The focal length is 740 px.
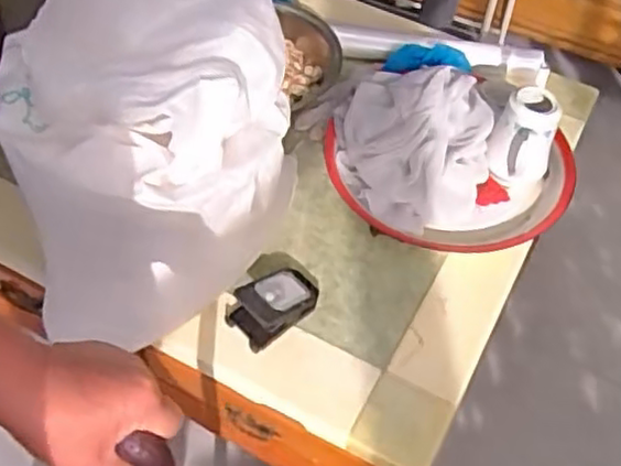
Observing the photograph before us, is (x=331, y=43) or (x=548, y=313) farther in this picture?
(x=548, y=313)

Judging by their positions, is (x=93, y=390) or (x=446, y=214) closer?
(x=93, y=390)

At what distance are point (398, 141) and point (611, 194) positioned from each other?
34.60 inches

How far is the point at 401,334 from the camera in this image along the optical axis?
3.187ft

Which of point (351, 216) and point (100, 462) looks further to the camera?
point (351, 216)

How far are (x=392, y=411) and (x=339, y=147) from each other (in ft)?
1.373

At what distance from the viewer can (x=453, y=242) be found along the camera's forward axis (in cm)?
105.5

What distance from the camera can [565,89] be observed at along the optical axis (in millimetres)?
1257

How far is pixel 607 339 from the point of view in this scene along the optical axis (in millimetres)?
1466

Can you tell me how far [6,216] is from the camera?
111.8cm

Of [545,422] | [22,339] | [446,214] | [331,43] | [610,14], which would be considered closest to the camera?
[22,339]

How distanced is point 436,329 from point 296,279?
19.9cm

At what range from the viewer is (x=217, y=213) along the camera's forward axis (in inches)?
31.97

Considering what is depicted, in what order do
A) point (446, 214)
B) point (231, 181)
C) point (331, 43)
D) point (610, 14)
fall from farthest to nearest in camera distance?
1. point (610, 14)
2. point (331, 43)
3. point (446, 214)
4. point (231, 181)

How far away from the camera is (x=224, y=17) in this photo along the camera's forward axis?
84.6 cm

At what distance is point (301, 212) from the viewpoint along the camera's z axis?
1.108m

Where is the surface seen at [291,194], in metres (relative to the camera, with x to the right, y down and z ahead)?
(-0.026, -0.059, 1.094)

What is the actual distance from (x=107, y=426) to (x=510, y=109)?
769 millimetres

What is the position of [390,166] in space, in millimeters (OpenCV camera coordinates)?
(121, -100, 1086)

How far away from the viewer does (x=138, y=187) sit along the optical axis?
762mm

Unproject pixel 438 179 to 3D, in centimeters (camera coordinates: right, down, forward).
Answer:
(18.9, -8.0, 105.8)

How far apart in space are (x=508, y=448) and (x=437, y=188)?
0.587m

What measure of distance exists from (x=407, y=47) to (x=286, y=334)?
587 mm
